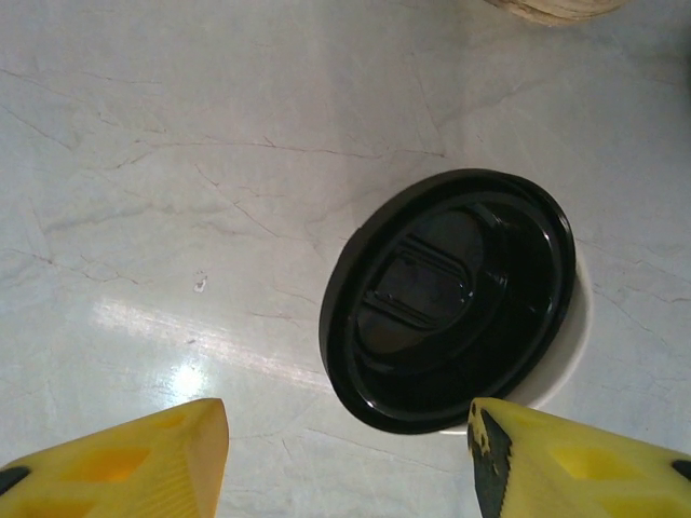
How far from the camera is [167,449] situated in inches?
2.69

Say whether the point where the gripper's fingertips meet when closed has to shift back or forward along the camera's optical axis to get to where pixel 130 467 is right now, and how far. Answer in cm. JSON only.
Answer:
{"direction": "back", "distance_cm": 2.1}

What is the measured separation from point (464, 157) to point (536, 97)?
0.051 meters

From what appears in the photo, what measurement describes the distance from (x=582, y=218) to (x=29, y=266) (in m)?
0.328

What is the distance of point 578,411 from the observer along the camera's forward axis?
0.271 meters

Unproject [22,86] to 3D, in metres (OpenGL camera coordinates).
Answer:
(-0.175, 0.096, -0.232)

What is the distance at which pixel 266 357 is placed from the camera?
260 mm

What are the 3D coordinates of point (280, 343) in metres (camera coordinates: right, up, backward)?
(-0.037, -0.051, -0.259)

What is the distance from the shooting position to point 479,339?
0.527 feet

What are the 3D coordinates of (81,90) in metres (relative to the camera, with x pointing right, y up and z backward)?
(-0.143, 0.094, -0.233)

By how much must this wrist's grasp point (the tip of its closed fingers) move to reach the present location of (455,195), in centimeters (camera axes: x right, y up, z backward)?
(3.0, 5.3, -2.4)

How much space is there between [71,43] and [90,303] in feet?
0.478

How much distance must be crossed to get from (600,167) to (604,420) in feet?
0.528

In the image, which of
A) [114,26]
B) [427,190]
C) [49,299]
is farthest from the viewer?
[49,299]

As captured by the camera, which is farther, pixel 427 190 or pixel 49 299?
pixel 49 299

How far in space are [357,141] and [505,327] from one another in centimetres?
13.5

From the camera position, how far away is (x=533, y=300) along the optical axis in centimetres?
15.0

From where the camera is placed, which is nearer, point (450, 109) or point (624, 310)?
point (450, 109)

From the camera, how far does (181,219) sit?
9.66 inches

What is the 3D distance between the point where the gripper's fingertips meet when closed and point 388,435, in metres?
0.196

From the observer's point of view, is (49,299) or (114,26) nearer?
(114,26)

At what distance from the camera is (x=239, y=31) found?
0.753ft

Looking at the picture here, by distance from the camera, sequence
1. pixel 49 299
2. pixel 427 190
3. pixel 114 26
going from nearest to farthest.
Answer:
pixel 427 190
pixel 114 26
pixel 49 299

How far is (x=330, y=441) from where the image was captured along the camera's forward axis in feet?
0.885

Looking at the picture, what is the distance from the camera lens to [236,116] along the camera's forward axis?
0.777 ft

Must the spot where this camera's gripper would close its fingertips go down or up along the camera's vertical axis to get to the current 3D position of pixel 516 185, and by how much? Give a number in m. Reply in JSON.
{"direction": "up", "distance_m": 0.057}

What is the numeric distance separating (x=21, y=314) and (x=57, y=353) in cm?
3.1
